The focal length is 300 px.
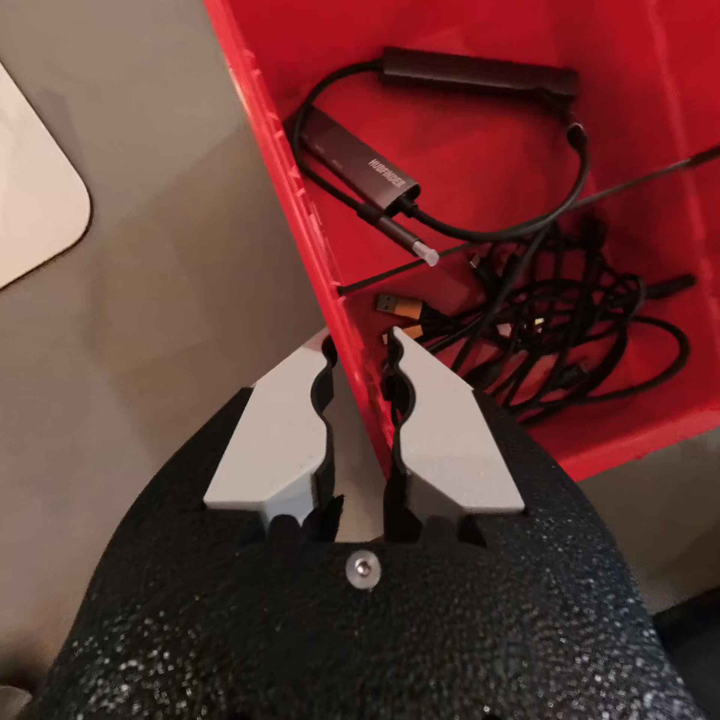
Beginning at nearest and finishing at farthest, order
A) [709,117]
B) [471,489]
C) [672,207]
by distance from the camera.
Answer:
[471,489] < [709,117] < [672,207]

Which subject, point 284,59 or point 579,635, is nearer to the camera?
point 579,635

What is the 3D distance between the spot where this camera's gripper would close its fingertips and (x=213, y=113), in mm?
167

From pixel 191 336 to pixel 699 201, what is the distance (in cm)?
30.4

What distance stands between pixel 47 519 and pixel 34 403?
0.081 meters

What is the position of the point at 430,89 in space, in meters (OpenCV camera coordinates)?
(0.045, -0.171, 0.190)

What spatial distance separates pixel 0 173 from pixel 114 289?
0.087 m

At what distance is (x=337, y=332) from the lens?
111mm

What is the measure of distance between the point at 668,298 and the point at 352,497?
0.798 ft

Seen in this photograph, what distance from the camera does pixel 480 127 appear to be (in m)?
0.196

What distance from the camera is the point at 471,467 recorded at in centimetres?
7.1

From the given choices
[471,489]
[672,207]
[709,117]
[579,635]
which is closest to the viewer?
[579,635]

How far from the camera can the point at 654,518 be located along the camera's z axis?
24.5cm

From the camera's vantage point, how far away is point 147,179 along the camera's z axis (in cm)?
18.8

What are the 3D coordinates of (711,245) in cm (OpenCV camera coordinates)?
(19.0, -6.2, 16.3)

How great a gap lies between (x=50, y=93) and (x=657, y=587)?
56.0 cm

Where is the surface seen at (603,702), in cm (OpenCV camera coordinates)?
(3.0, 4.3, 3.8)

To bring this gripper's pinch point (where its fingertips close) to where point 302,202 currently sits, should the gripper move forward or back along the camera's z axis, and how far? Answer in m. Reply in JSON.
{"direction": "back", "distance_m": 0.033}

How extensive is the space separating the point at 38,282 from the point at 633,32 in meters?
0.368

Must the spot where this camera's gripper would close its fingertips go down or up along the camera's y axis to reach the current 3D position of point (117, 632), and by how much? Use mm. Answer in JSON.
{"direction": "down", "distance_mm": 56}

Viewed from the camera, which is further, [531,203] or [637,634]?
[531,203]

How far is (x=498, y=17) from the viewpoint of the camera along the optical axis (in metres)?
0.181

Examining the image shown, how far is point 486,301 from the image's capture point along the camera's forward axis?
0.205m

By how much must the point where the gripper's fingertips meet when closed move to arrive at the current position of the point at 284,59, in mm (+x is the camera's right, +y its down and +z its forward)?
(-40, -143, 7)

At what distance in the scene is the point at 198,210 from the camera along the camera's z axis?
19.2 centimetres

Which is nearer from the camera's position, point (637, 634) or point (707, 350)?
point (637, 634)

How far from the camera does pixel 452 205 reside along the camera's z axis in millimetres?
201
